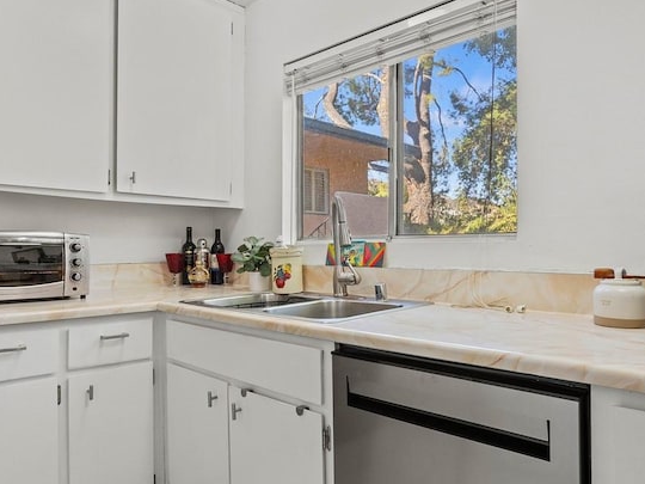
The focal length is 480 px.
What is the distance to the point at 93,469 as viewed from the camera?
1.78 m

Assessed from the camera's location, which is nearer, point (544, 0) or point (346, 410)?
point (346, 410)

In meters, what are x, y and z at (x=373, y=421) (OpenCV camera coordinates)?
(0.13, 0.45, 1.20)

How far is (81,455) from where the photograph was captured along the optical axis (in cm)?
175

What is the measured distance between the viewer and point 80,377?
176 centimetres

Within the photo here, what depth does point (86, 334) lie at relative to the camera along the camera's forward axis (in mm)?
1785

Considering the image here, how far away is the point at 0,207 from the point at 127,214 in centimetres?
56

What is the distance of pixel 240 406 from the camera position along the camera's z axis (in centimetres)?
159

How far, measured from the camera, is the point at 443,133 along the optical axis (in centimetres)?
194

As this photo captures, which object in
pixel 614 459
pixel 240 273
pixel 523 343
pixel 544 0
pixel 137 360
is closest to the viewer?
pixel 614 459

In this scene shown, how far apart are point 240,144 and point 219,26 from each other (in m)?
0.62

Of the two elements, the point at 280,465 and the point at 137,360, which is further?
the point at 137,360

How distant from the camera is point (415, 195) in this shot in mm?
2017

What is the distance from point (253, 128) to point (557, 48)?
5.31 ft

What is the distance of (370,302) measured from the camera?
5.98 ft

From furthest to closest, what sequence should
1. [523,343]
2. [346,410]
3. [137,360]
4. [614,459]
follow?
[137,360] > [346,410] > [523,343] > [614,459]

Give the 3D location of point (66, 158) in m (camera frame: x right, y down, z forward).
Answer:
(-1.08, -0.35, 2.07)

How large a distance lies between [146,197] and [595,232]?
193cm

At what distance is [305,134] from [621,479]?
2.06 meters

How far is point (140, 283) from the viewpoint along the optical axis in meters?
2.55

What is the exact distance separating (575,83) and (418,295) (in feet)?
2.96

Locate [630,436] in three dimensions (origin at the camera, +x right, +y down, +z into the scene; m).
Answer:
(0.53, 0.34, 0.80)

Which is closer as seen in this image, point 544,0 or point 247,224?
point 544,0
